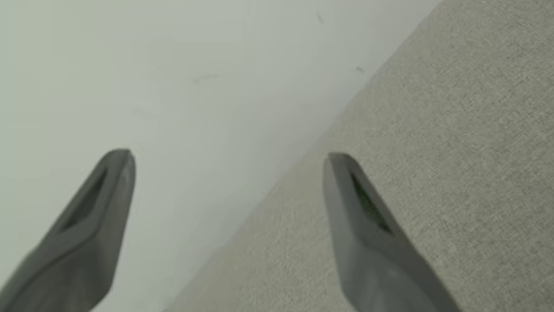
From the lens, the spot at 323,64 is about 0.662 m away.
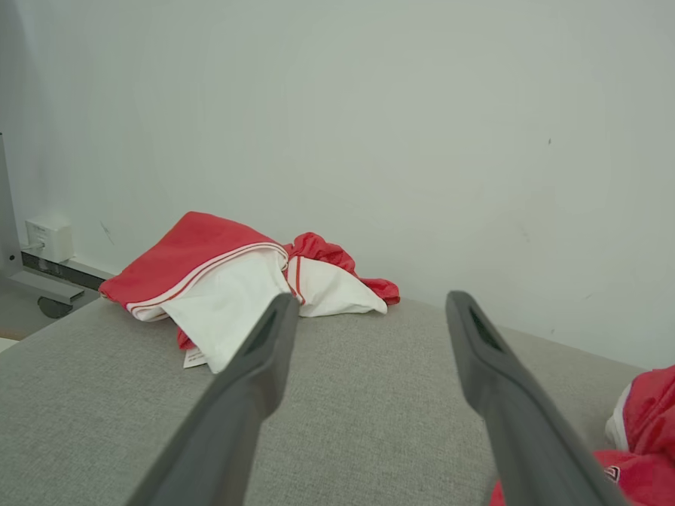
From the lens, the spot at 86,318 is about 0.339 m away.
